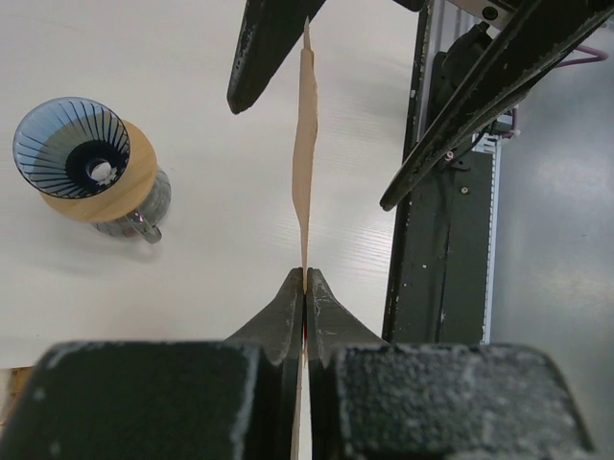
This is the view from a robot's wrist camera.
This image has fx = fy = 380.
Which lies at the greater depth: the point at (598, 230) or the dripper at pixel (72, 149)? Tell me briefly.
The point at (598, 230), I'd say.
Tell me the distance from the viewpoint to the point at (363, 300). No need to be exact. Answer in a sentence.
It's about 487 mm away.
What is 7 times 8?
It's 56.
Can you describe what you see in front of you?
I'm looking down at a pale tabletop with a ribbed glass cone in a wooden collar on the left. My gripper's dark jaws are pinching a thin, light brown strip in the middle of the view. Dark pointed fingers reach in from the top, and there is a dark metal rail and a grey floor on the right.
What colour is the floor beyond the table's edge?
The floor is grey.
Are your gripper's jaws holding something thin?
Yes, a thin strip.
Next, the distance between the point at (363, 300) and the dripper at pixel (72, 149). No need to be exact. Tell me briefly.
Looks like 374 mm.
